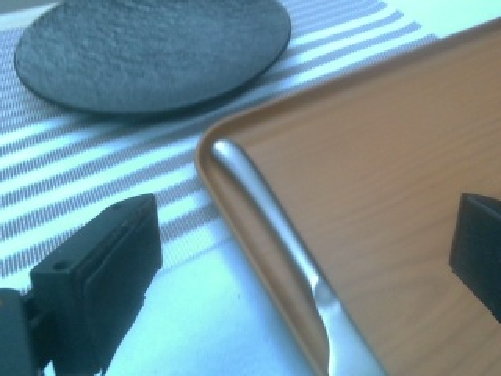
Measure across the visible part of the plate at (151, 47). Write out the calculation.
True size ≈ 19.1 cm
Edges: (14, 57), (279, 57)
Size in the image = 279 - 14 = 265 px
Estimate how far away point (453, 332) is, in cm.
14.8
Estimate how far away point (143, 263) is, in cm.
8.2
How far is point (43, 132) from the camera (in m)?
0.23
